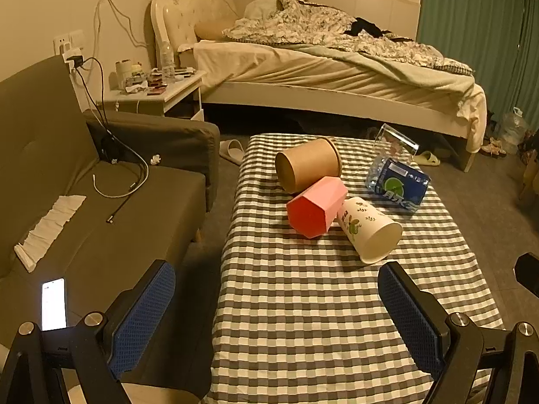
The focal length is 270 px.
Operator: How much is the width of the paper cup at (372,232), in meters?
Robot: 0.059 m.
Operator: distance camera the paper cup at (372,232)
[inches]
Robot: 12.7 in.
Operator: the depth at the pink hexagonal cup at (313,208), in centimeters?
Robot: 36.0 cm.
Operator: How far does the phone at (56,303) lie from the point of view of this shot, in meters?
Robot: 0.416 m.
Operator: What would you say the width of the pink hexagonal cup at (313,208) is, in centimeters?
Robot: 5.9 cm.
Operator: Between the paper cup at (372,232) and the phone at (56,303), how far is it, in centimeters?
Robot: 65.7 cm.
